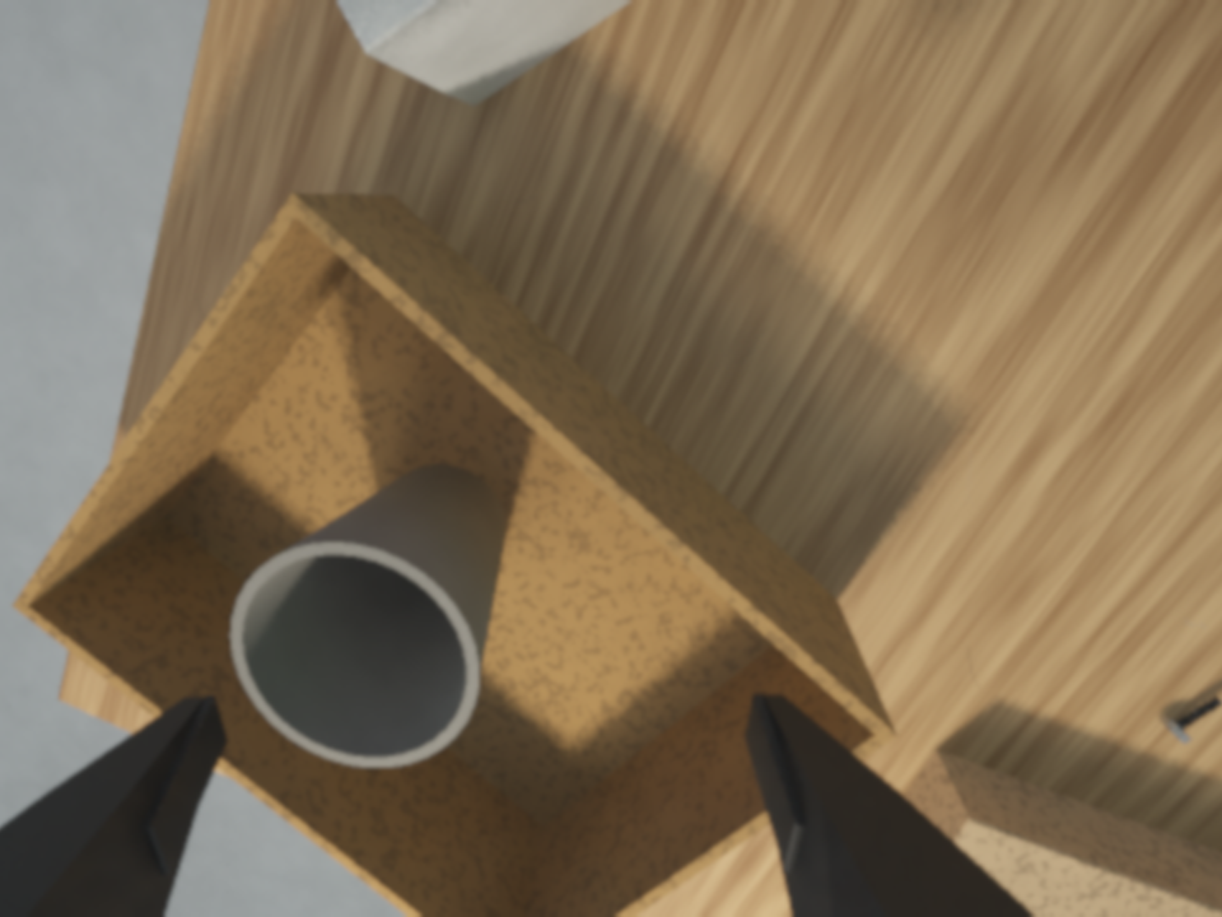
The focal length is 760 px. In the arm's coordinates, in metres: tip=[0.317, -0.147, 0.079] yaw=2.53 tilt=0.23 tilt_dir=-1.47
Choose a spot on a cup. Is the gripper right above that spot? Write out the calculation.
Cup: at (372, 625)
Spot straight below the gripper: (566, 478)
Gap right in the picture ≈ -0.058 m
Gap up in the picture ≈ -0.039 m
Picture right, in the arm's axes = (cos(yaw), sin(yaw)) = (cos(2.53), sin(2.53)) = (-0.819, 0.574)
Picture up, in the arm's axes = (-sin(yaw), cos(yaw)) = (-0.574, -0.819)
Move = gap right × picture right + gap up × picture up = -0.058 × (-0.819, 0.574) + (-0.039) × (-0.574, -0.819) = (0.070, -0.001) m
New position = tip + move = (0.317, -0.147) + (0.070, -0.001) = (0.387, -0.148) m
Length of the move = √(0.070² + (-0.001)²) = 0.070 m
Lined up (within 0.02 m)? 0.070 ≥ 0.02, so no
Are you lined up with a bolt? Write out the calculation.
Bolt: at (1190, 719)
Spot straight below the gripper: (566, 478)
Gap right in the picture ≈ 0.208 m
Gap up in the picture ≈ -0.073 m
Picture right, in the arm's axes = (cos(yaw), sin(yaw)) = (cos(2.53), sin(2.53)) = (-0.819, 0.574)
Picture up, in the arm's axes = (-sin(yaw), cos(yaw)) = (-0.574, -0.819)
Move = gap right × picture right + gap up × picture up = 0.208 × (-0.819, 0.574) + (-0.073) × (-0.574, -0.819) = (-0.128, 0.179) m
New position = tip + move = (0.317, -0.147) + (-0.128, 0.179) = (0.189, 0.032) m
Length of the move = √((-0.128)² + 0.179²) = 0.220 m
Lined up (within 0.02 m)? 0.220 ≥ 0.02, so no
